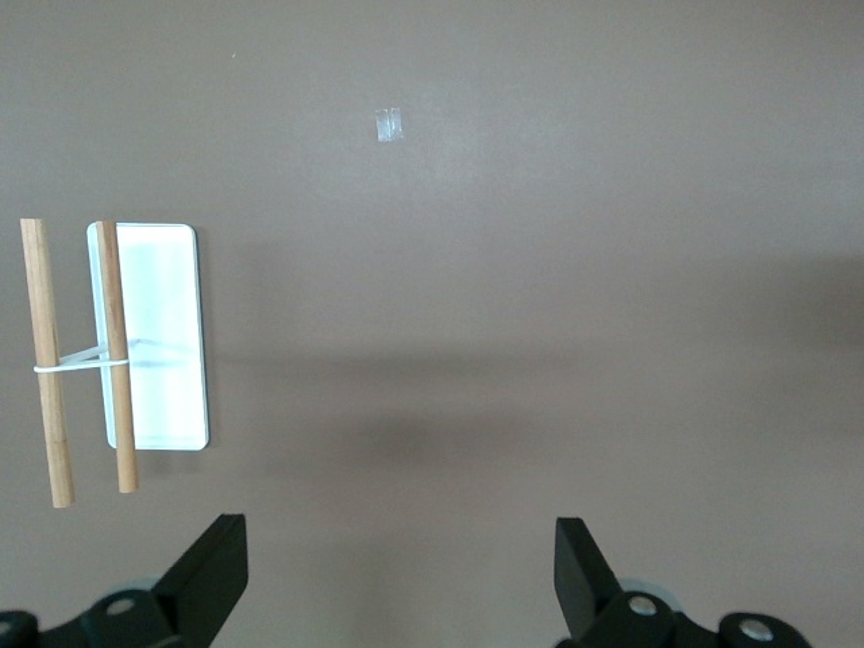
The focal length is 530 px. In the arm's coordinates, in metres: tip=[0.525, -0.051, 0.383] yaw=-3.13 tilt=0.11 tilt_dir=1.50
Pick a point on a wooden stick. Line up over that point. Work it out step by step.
Wooden stick: pixel (37, 259)
Spot straight below the gripper: (429, 313)
Error right in the image: about -0.303 m
Error up in the image: about 0.073 m
Image right, in the arm's axes = (cos(yaw), sin(yaw)) = (cos(-3.13), sin(-3.13)) = (-1.000, -0.012)
Image up, in the arm's axes = (-sin(yaw), cos(yaw)) = (0.012, -1.000)
Move = error right * image right + error up * image up = -0.303 * (-1.000, -0.012) + 0.073 * (0.012, -1.000) = (0.304, -0.069) m
Goal = tip + move = (0.525, -0.051) + (0.304, -0.069) = (0.829, -0.120) m
Distance to move = sqrt(0.304^2 + (-0.069)^2) = 0.312 m
Already lined up (within 0.02 m)? 0.312 >= 0.02, so no
